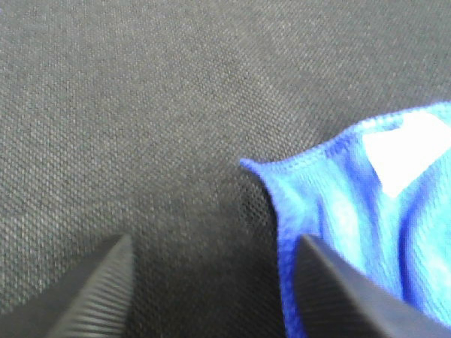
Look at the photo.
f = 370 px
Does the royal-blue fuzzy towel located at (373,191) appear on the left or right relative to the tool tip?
Right
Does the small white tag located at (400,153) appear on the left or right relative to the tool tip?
Right
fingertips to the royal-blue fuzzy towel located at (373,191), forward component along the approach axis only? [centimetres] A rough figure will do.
2 centimetres
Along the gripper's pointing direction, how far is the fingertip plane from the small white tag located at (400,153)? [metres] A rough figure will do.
0.03 metres
